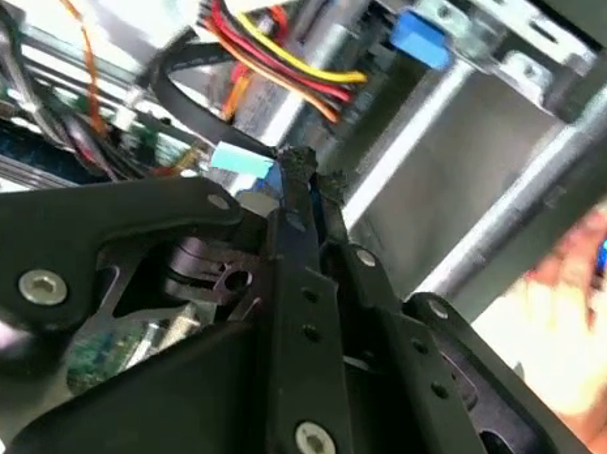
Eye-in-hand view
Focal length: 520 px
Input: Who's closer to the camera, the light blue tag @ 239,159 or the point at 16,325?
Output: The point at 16,325
